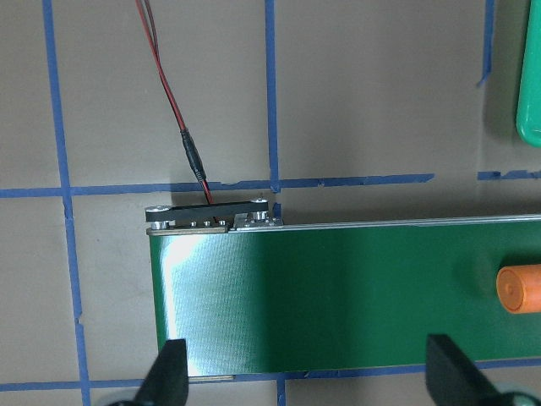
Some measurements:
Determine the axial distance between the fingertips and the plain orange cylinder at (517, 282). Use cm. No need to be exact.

22

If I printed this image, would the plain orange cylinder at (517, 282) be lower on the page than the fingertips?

no

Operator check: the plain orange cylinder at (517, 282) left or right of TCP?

right

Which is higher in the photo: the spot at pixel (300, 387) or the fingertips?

the fingertips

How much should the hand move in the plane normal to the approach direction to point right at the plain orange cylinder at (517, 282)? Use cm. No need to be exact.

right by 22 / down by 4

